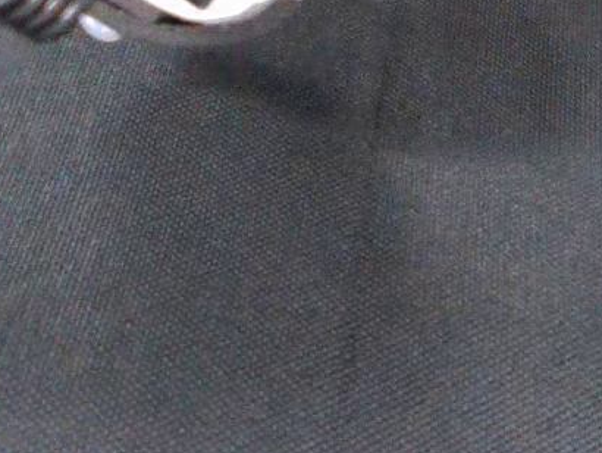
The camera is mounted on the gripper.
Input: Depth to the surface at column 350, row 181, please.
Output: 0.123m or so.
Input: Checking: how far is the surface at column 551, row 390 from the surface at column 141, row 444?
Output: That's roughly 0.050m.
Input: Can you measure the surface at column 474, row 269 to the surface at column 593, row 358?
Output: About 0.019m.
